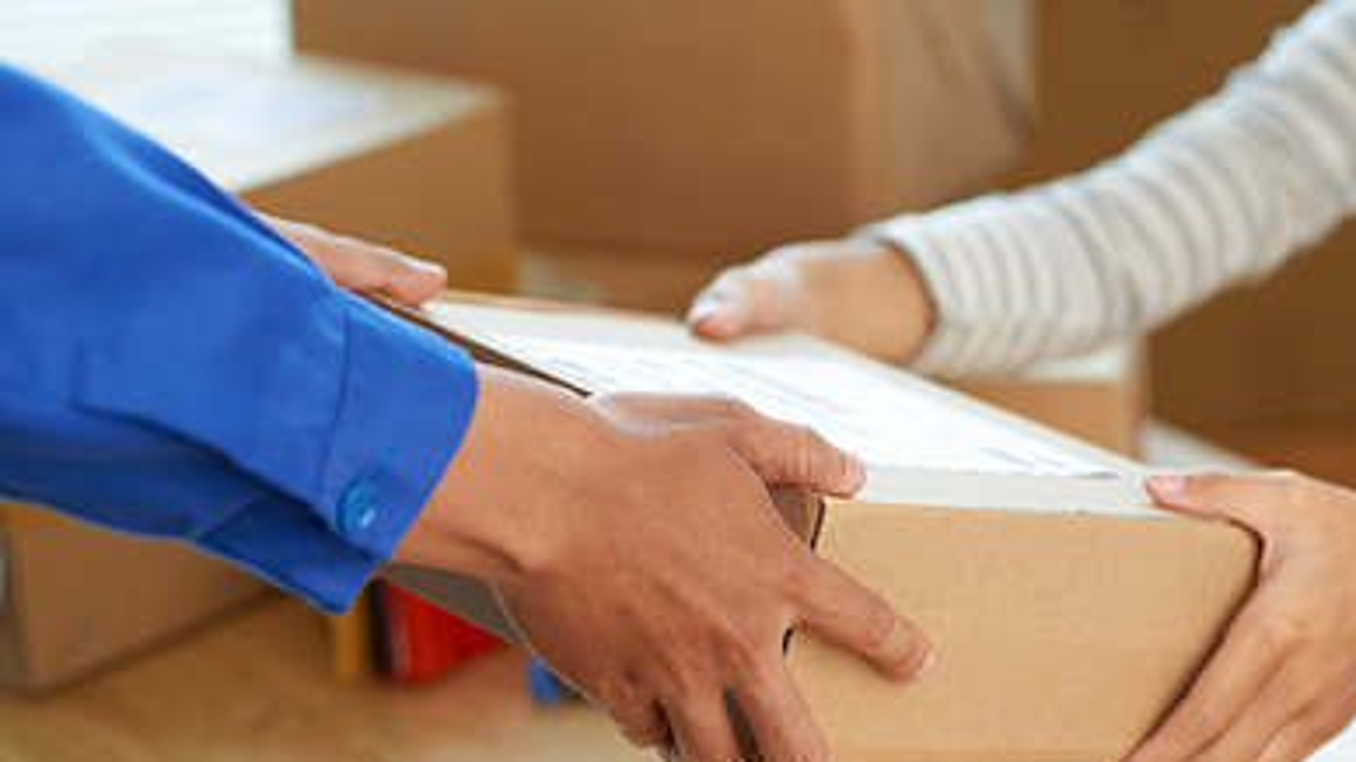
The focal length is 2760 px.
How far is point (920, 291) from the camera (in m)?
1.338
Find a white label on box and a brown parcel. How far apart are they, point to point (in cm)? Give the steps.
White label on box: pixel (819, 407), depth ≈ 105.0 cm
Brown parcel: pixel (976, 585), depth ≈ 97.0 cm
Difference across the image ≈ 8.8 cm
Depth difference = 105.0 - 97.0 = 8.0 cm
Distance = sqrt(difference across the image^2 + depth difference^2) = sqrt(8.8^2 + 8.0^2) = 11.9 cm
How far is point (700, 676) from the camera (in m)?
0.960
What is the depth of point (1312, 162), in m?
1.489
